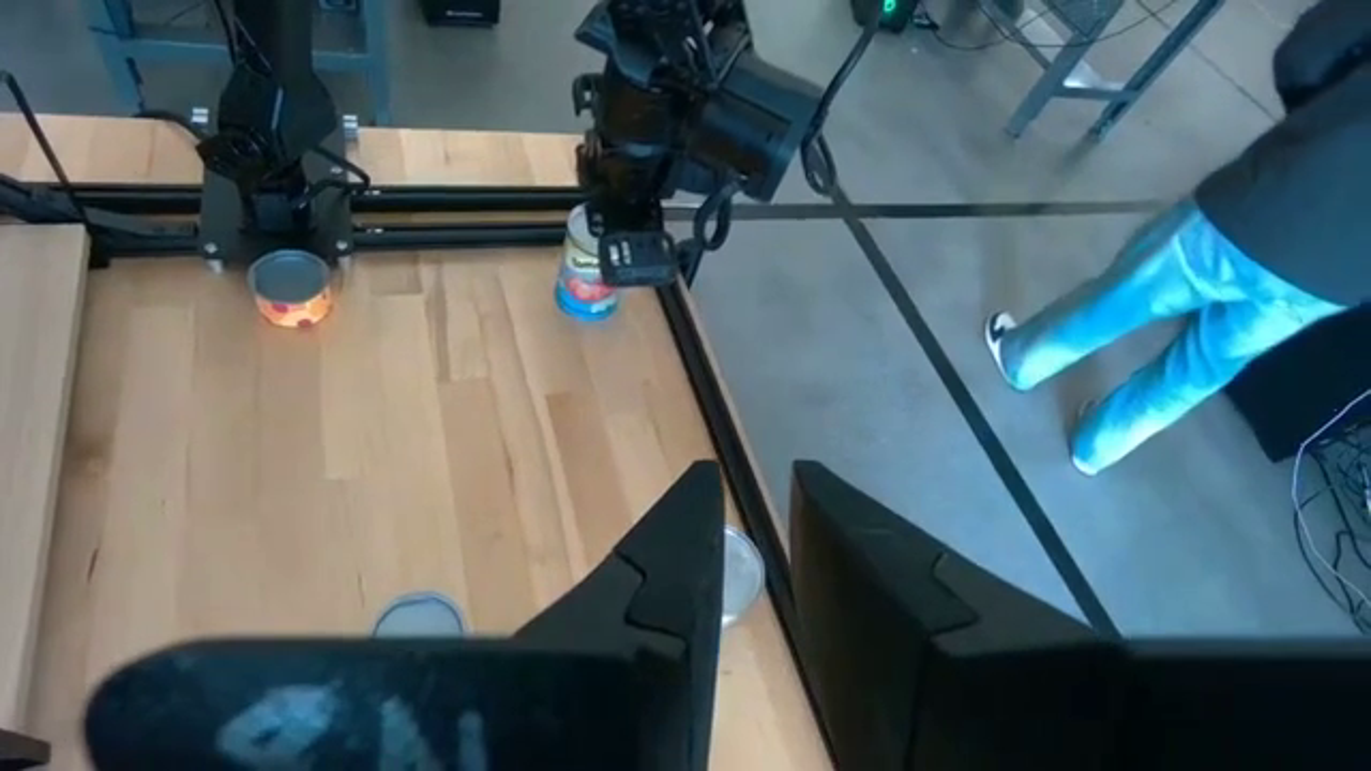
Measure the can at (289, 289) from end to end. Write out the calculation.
True size ~ 7.2 cm
Edges: (289, 249), (289, 326)
Size in pixels = 326 - 249 = 77 px
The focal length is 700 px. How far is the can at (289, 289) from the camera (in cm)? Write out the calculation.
Depth = focal length * true size / size in pixels = 700 * 7.2 / 77 = 65.5 cm
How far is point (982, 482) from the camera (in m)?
1.88
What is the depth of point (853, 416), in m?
1.89
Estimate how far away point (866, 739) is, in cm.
7.6
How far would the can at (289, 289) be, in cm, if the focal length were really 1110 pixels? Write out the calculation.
Depth = focal length * true size / size in pixels = 1110 * 7.2 / 77 = 103.8 cm
